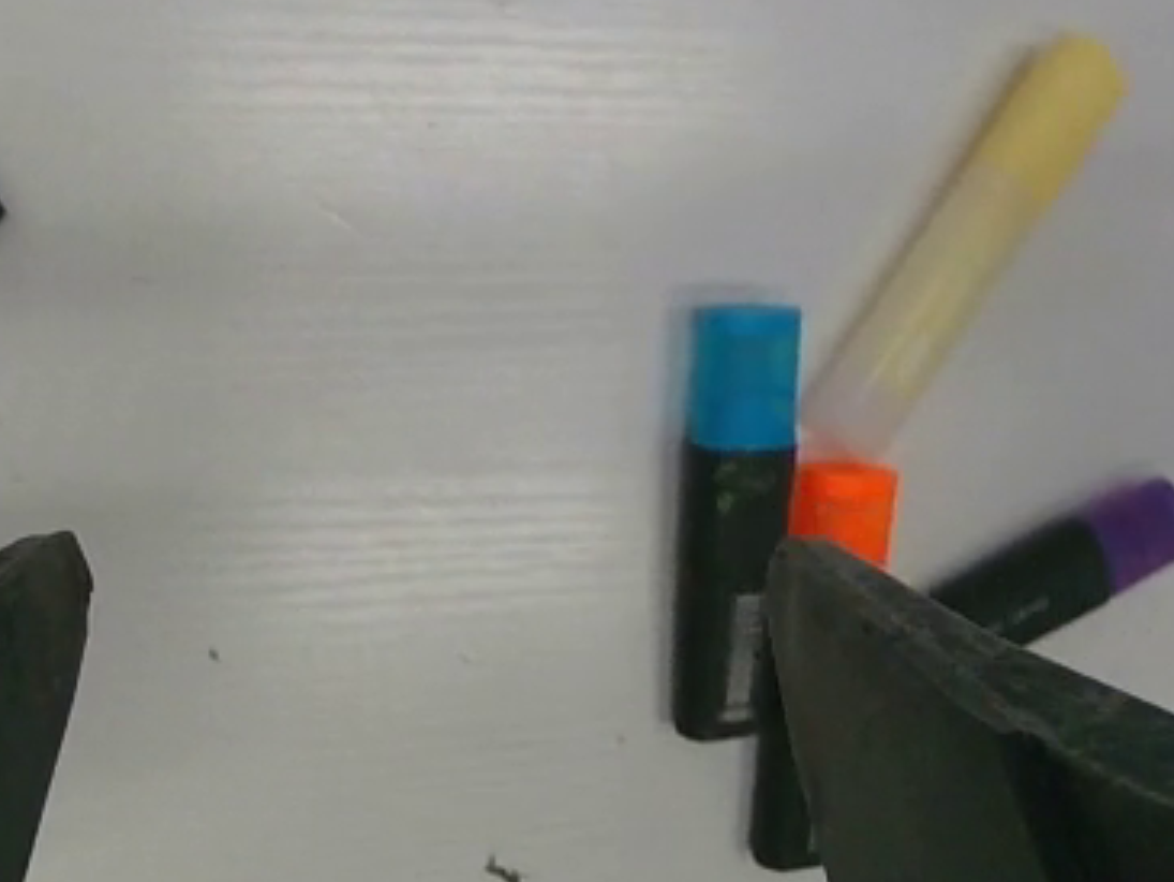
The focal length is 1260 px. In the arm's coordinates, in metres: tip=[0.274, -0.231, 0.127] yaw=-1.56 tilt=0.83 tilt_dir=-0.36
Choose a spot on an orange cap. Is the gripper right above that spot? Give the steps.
Orange cap: pixel (841, 503)
Going straight down, the gripper lands at: (233, 436)
Offset right in the picture ≈ 0.144 m
Offset up in the picture ≈ -0.024 m
Picture right, in the arm's axes = (cos(yaw), sin(yaw)) = (cos(-1.56), sin(-1.56)) = (0.011, -1.000)
Picture up, in the arm's axes = (-sin(yaw), cos(yaw)) = (1.000, 0.011)
Move = offset right × picture right + offset up × picture up = 0.144 × (0.011, -1.000) + (-0.024) × (1.000, 0.011) = (-0.022, -0.144) m
Goal = tip + move = (0.274, -0.231) + (-0.022, -0.144) = (0.252, -0.375) m
Length of the move = √((-0.022)² + (-0.144)²) = 0.146 m
Lined up (within 0.02 m)? 0.146 ≥ 0.02, so no
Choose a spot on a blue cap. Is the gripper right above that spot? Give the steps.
Blue cap: pixel (747, 342)
Going straight down, the gripper lands at: (233, 436)
Offset right in the picture ≈ 0.114 m
Offset up in the picture ≈ 0.017 m
Picture right, in the arm's axes = (cos(yaw), sin(yaw)) = (cos(-1.56), sin(-1.56)) = (0.011, -1.000)
Picture up, in the arm's axes = (-sin(yaw), cos(yaw)) = (1.000, 0.011)
Move = offset right × picture right + offset up × picture up = 0.114 × (0.011, -1.000) + 0.017 × (1.000, 0.011) = (0.018, -0.114) m
Goal = tip + move = (0.274, -0.231) + (0.018, -0.114) = (0.292, -0.345) m
Length of the move = √(0.018² + (-0.114)²) = 0.115 m
Lined up (within 0.02 m)? 0.115 ≥ 0.02, so no
